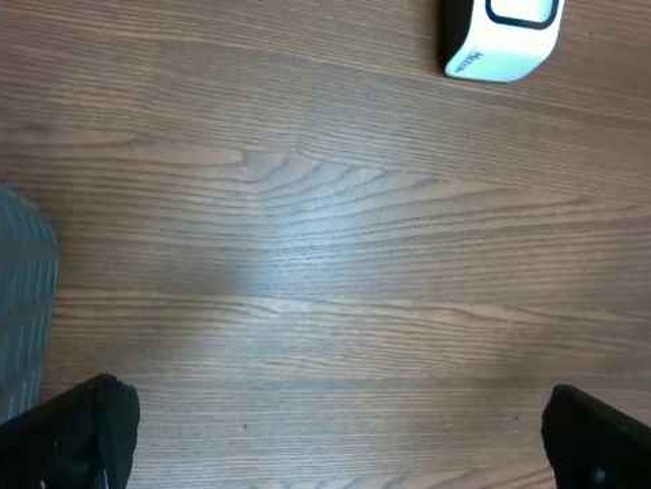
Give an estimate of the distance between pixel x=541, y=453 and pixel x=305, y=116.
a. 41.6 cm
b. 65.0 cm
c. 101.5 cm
a.

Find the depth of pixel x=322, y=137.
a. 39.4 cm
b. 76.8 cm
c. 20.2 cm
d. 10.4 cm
a.

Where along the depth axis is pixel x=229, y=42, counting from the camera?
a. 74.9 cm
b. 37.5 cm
b.

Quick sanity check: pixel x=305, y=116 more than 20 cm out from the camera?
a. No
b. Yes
b.

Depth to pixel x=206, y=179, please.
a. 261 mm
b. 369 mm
b.

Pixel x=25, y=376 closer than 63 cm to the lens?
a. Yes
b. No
a.

